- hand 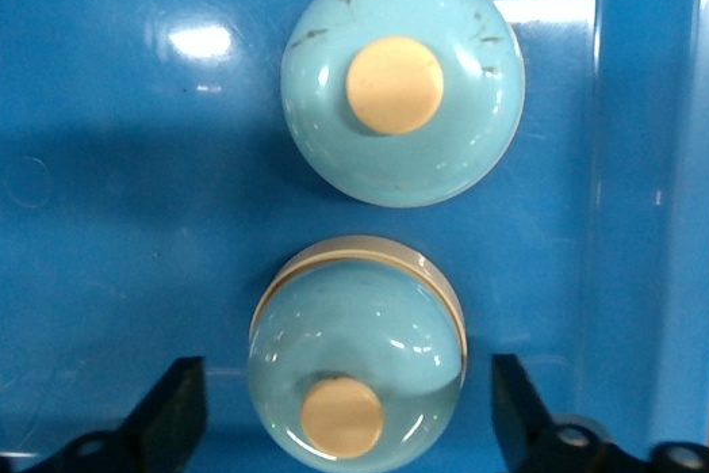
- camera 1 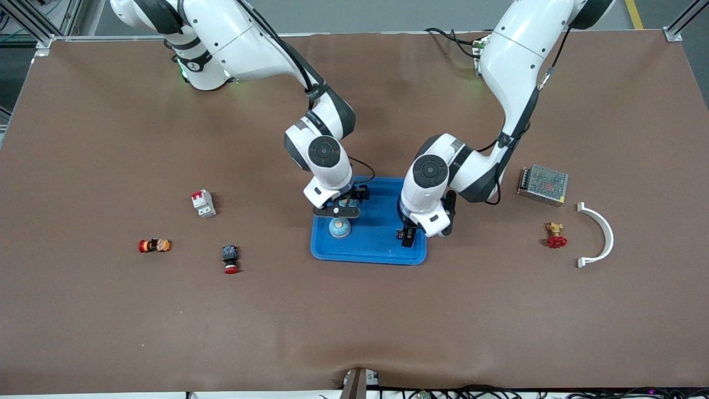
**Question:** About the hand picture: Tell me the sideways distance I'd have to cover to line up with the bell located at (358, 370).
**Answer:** Right: 0.5 cm

